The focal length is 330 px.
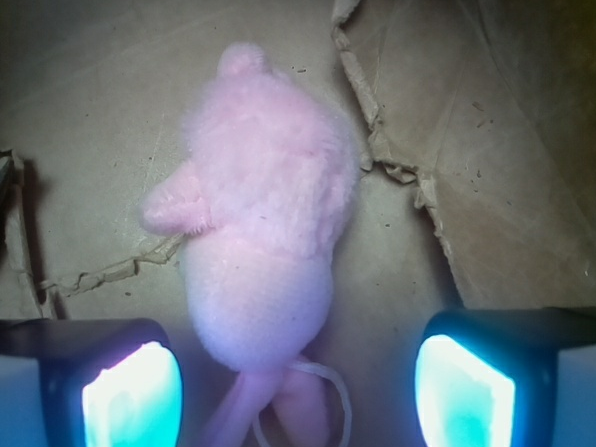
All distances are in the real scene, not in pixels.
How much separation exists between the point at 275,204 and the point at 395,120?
5.3cm

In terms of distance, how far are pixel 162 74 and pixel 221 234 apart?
0.063m

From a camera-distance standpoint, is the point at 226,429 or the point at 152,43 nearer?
the point at 226,429

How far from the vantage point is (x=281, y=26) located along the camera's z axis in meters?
0.100

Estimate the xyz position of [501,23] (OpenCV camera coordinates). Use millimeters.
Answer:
(64, -63, 98)

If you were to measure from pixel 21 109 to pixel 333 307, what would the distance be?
0.110 metres

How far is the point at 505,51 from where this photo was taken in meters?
0.100

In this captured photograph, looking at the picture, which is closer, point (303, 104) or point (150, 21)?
point (303, 104)

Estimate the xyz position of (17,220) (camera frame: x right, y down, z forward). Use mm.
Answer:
(-76, -1, 83)

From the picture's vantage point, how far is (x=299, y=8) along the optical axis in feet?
0.330

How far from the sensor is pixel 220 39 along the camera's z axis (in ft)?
0.323

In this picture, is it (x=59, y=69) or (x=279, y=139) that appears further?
(x=59, y=69)

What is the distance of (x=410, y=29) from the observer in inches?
3.85

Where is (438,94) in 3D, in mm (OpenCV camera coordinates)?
(43, -39, 99)

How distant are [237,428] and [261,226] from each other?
4.4 centimetres

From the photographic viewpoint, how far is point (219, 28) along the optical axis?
0.099 meters

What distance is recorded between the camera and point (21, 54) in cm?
8.9

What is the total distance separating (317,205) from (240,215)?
0.050 ft

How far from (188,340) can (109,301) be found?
25mm

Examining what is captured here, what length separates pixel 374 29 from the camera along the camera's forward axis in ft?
0.309

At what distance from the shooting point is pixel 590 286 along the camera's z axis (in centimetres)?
9.6
